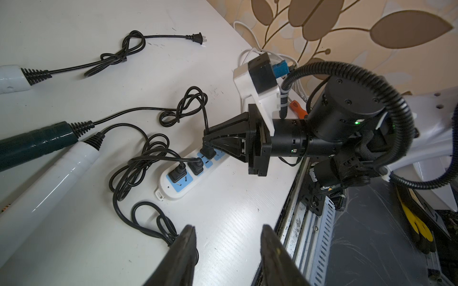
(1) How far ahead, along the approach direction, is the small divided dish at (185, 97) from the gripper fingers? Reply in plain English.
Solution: I can't tell, because I don't see any small divided dish.
